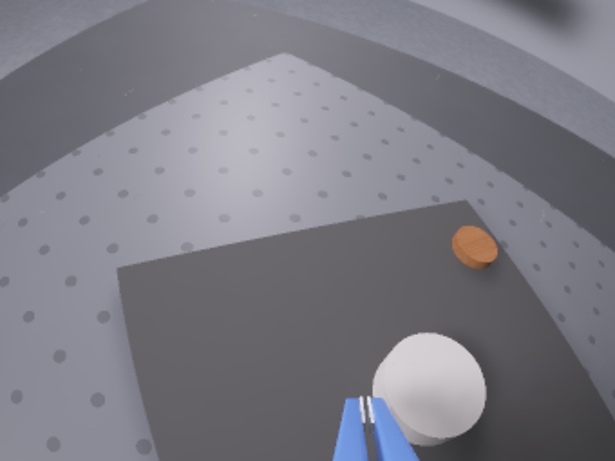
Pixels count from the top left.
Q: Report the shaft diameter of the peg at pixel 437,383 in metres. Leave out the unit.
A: 0.046
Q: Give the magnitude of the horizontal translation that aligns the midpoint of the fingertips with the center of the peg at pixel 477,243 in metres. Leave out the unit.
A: 0.131
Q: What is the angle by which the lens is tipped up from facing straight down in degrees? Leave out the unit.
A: 43
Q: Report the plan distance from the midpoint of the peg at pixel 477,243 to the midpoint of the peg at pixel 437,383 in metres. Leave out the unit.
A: 0.098
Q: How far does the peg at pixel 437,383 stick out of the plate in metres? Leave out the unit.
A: 0.014
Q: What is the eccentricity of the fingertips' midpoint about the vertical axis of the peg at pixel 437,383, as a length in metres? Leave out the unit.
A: 0.041
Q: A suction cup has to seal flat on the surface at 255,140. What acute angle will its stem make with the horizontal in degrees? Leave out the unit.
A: 90
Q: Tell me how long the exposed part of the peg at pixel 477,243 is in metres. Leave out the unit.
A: 0.006
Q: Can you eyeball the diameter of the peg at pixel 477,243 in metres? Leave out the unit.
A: 0.027
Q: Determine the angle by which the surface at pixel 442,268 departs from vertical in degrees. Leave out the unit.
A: 90
